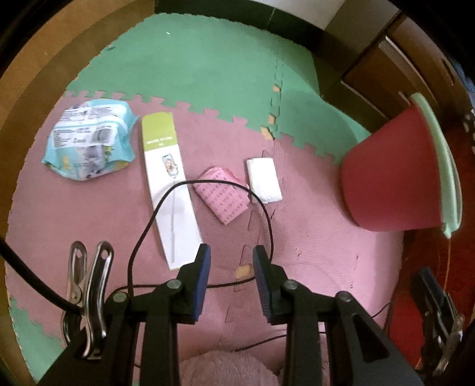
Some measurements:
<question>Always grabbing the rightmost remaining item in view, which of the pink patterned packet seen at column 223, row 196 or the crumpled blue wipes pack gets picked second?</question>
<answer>the crumpled blue wipes pack</answer>
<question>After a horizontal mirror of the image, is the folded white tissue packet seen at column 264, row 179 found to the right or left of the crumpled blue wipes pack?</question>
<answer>left</answer>
